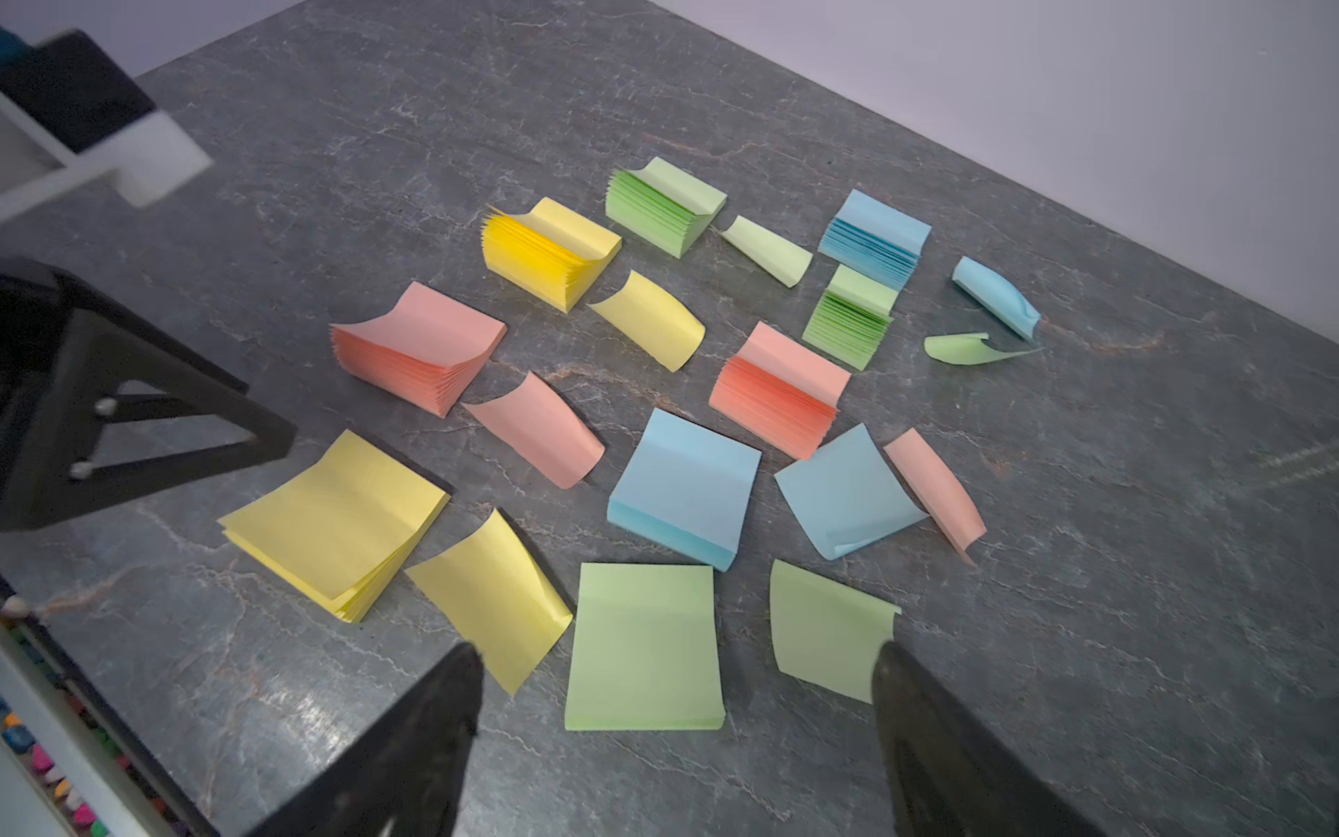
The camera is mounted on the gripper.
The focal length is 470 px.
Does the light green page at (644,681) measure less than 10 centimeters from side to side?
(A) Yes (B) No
A
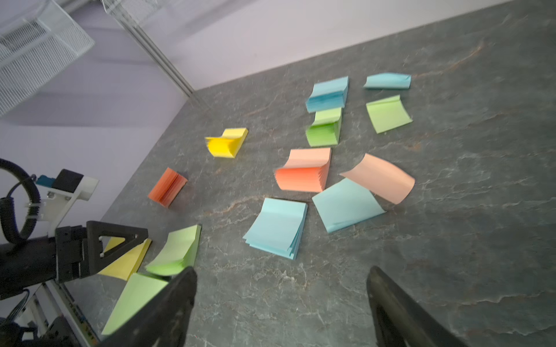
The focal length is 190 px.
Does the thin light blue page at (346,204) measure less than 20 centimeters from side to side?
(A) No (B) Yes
B
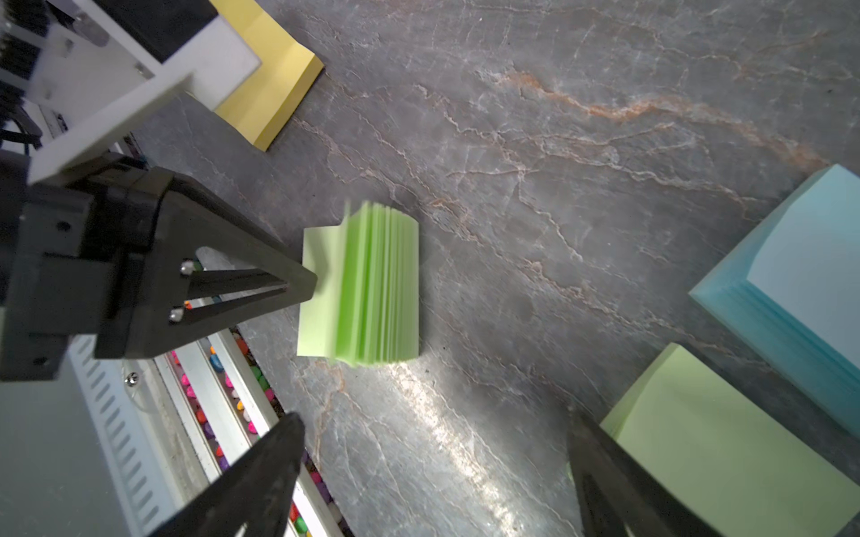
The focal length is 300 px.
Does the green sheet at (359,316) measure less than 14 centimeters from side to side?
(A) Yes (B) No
A
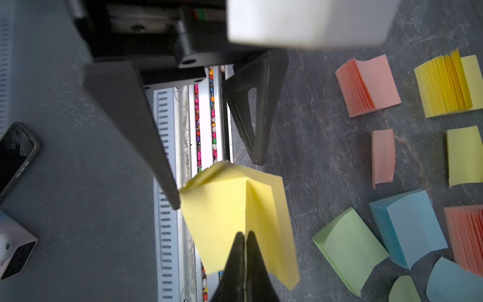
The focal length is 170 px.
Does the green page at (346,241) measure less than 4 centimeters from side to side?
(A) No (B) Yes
A
